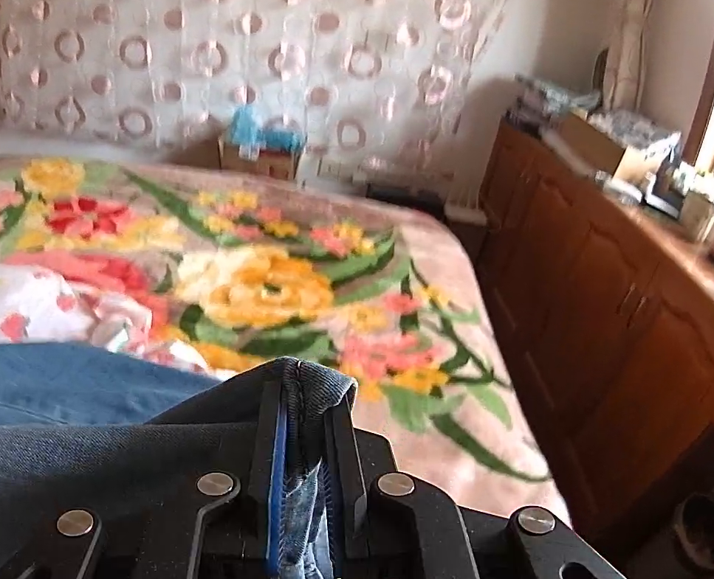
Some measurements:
Depth estimate for point (544, 284), please. (Unit: cm) Round it. Write numbers in words.
Answer:
one hundred fifty-eight centimetres
Depth estimate for point (639, 349), please. (Unit: cm) Round it. Write numbers in words.
Answer:
one hundred nine centimetres
Depth estimate for point (672, 178), please. (Unit: cm) Round it. Write numbers in words.
Answer:
one hundred twenty-eight centimetres
Depth estimate for point (311, 110), please. (Unit: cm) Round it. Write numbers in words.
Answer:
one hundred ninety-six centimetres
Depth estimate for point (587, 351), please. (Unit: cm) Round it. Write numbers in words.
Answer:
one hundred thirty-one centimetres
Depth estimate for point (506, 35), please. (Unit: cm) Round it. Write numbers in words.
Answer:
one hundred eighty-one centimetres
